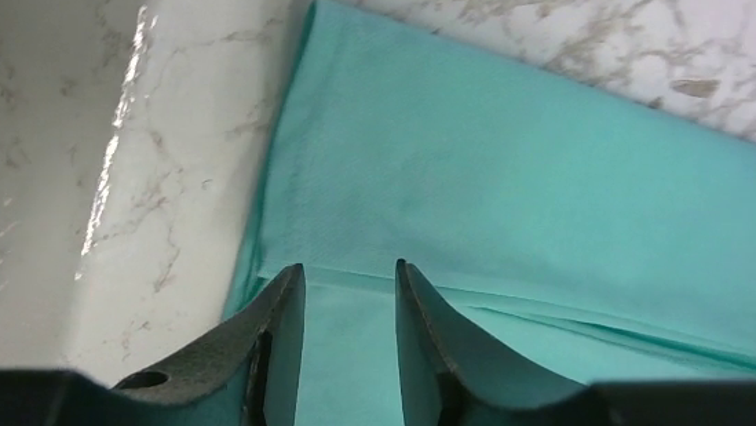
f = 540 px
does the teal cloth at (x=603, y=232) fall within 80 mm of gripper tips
No.
